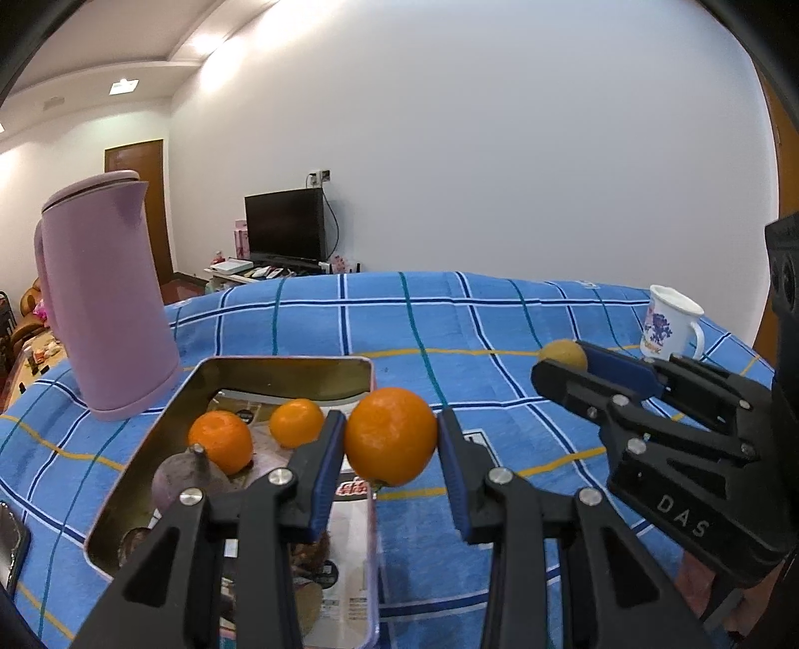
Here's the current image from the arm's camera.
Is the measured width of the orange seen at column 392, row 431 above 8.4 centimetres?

No.

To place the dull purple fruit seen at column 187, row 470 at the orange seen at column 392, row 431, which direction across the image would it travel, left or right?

Right.

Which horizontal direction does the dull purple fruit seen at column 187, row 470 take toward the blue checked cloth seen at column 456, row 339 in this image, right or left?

Right.

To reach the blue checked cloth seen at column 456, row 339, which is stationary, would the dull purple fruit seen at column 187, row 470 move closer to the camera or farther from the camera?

Farther.

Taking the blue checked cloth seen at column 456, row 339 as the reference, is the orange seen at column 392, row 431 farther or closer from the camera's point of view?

Closer.

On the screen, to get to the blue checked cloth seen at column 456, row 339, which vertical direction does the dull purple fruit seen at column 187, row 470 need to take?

Up.

